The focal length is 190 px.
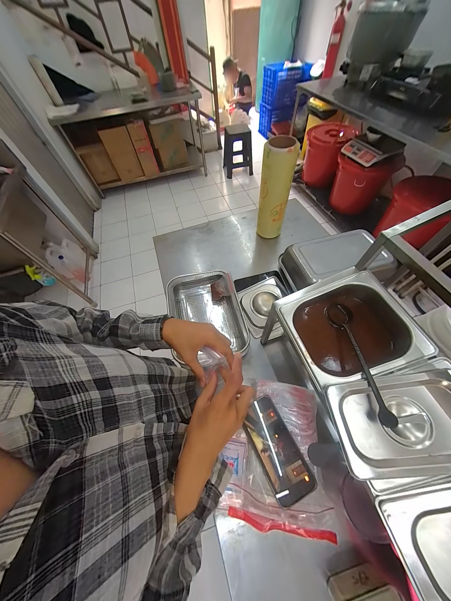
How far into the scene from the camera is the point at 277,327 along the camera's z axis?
581 millimetres

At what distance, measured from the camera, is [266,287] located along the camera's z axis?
642mm

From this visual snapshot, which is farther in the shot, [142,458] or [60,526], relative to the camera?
[142,458]

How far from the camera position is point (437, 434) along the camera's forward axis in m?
0.237

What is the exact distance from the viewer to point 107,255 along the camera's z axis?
6.494ft

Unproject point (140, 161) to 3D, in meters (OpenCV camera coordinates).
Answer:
(-1.014, -1.655, 2.268)

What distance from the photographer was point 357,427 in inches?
10.16

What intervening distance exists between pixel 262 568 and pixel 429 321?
1.981 feet

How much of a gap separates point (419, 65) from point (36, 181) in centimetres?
292.7

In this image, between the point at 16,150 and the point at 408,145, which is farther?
the point at 408,145

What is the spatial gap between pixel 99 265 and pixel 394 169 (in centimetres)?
268.6

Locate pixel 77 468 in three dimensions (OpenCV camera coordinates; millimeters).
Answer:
(-124, 141, 160)

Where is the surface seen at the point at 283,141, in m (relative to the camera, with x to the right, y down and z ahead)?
(0.164, -0.452, 0.542)

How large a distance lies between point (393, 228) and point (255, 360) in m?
0.414

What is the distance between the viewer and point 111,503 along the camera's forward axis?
0.164 meters

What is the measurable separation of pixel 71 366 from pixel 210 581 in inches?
56.49

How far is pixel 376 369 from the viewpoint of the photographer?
0.938 ft

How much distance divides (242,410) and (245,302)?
378 mm

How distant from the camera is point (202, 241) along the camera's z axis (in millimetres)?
794

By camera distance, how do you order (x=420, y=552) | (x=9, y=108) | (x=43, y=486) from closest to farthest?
(x=43, y=486)
(x=420, y=552)
(x=9, y=108)

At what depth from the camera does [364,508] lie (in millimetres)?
348

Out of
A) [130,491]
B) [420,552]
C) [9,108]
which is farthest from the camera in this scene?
[9,108]

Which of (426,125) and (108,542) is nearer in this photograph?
(108,542)
